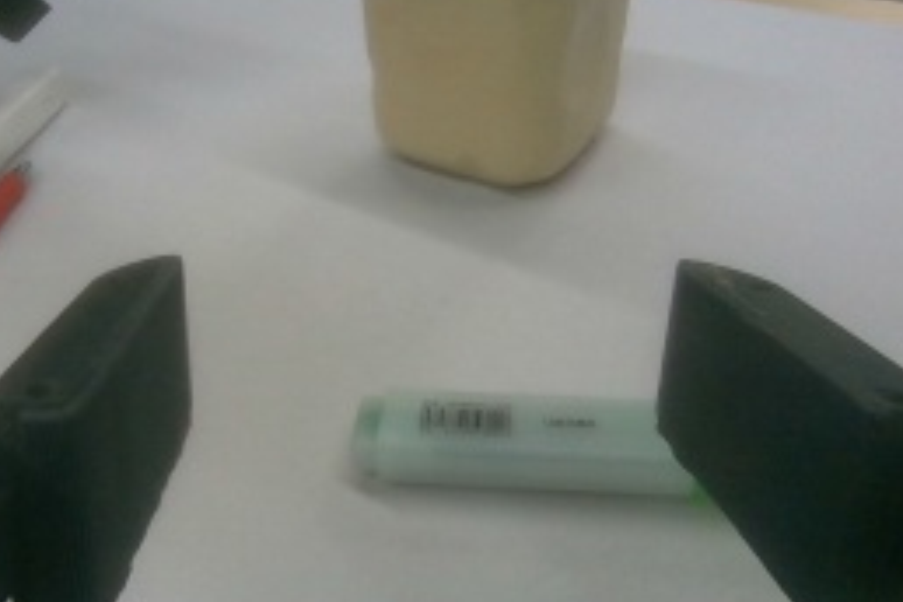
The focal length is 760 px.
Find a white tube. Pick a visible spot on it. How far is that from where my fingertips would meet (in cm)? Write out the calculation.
Where the fingertips would meet: pixel (415, 300), depth ≈ 11.2 cm
White tube: pixel (554, 442), depth ≈ 18.3 cm
Ahead = object depth - fingertip depth = 18.3 - 11.2 = 7.1 cm
Right of the fingertips ≈ 3.9 cm
Down from the fingertips ≈ 3.8 cm
Total distance = √(ahead² + right² + down²) = √(7.1² + 3.9² + 3.8²) = 8.9 cm
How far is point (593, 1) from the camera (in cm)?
26.2
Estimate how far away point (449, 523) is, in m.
0.187
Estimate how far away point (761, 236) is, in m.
0.263
